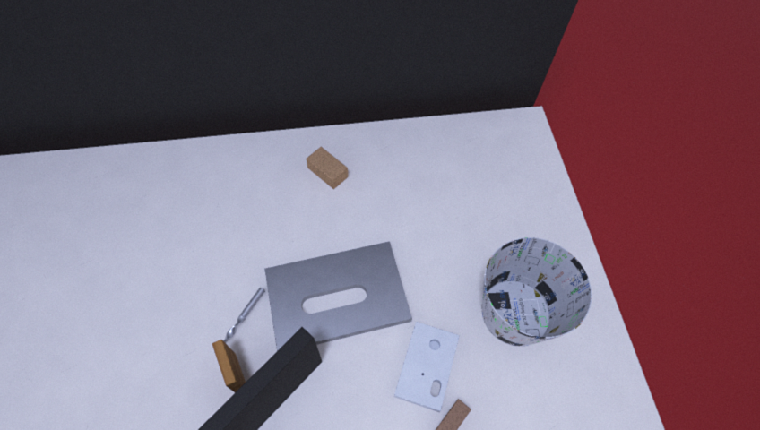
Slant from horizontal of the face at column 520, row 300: 0 degrees
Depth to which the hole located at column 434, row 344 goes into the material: 1.1 cm
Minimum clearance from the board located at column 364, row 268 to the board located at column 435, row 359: 0.7 cm
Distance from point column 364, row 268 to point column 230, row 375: 25.5 cm
